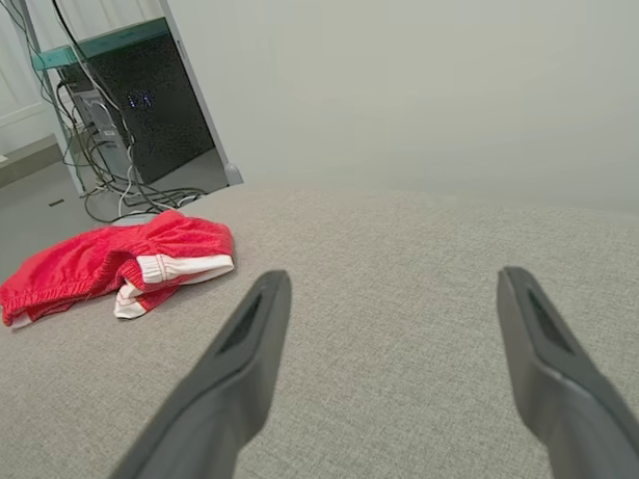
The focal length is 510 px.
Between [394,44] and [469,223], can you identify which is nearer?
[469,223]

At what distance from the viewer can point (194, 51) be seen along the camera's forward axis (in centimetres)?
107.1

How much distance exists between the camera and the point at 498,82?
26.69 inches

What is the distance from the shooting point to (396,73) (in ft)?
2.566

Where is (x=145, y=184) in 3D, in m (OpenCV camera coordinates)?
(-0.644, -0.209, 2.030)

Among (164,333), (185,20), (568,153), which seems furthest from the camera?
(185,20)

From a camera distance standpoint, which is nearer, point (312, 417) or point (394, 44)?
point (312, 417)

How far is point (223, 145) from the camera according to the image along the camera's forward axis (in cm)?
117.2

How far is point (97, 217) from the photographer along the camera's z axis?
1.850 meters

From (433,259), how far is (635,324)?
0.499 feet

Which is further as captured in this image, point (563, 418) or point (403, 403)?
point (403, 403)

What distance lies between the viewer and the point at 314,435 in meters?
0.273

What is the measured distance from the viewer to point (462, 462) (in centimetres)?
23.1

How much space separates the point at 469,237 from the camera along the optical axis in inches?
16.06

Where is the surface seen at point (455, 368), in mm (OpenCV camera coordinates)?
(76, 72, 281)

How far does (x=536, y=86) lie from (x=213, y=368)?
0.677 metres

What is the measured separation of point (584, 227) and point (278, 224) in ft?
0.945

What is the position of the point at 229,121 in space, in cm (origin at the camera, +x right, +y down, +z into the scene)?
(-18.8, -25.2, 112.2)

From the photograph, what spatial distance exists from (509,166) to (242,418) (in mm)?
728

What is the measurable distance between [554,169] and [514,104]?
4.27 inches

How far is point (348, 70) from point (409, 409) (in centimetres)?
68.1

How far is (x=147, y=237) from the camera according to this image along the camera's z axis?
0.460 m

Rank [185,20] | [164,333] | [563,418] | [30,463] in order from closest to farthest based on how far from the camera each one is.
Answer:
[563,418] → [30,463] → [164,333] → [185,20]
